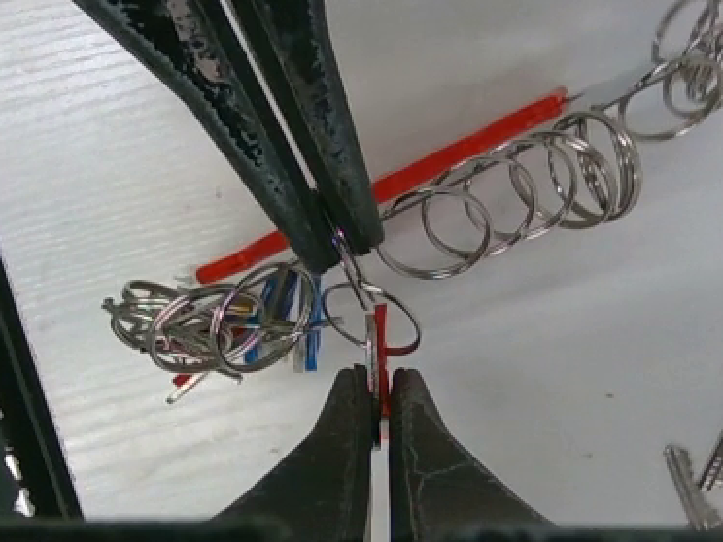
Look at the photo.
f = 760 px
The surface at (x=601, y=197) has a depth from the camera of 23.0 centimeters.
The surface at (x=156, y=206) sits 23.0 centimeters from the camera.
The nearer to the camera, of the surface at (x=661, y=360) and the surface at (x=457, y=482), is the surface at (x=457, y=482).
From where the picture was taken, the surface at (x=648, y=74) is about 22.7 centimeters away.
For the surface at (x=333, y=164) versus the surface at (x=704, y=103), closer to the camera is the surface at (x=333, y=164).
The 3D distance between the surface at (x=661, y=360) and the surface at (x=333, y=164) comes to 17.1 centimeters.
